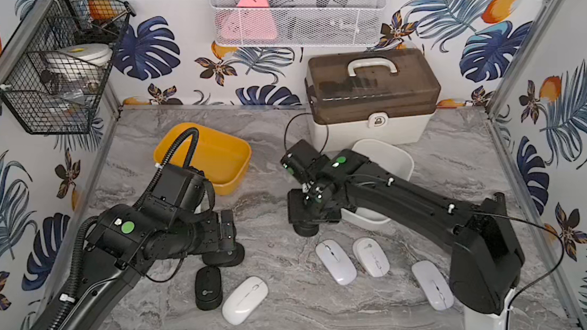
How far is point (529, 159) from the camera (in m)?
1.10
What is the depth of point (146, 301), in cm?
86.9
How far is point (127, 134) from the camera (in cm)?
117.9
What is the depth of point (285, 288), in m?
0.89
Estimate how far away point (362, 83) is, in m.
0.98
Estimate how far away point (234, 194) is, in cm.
103.9
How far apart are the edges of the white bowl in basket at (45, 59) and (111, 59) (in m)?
0.12
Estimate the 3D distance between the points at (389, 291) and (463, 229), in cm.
43.3
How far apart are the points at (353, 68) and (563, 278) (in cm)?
71.7
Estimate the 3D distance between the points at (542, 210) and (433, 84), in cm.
44.4
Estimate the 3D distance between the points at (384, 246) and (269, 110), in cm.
54.3
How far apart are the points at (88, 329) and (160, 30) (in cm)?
81.6
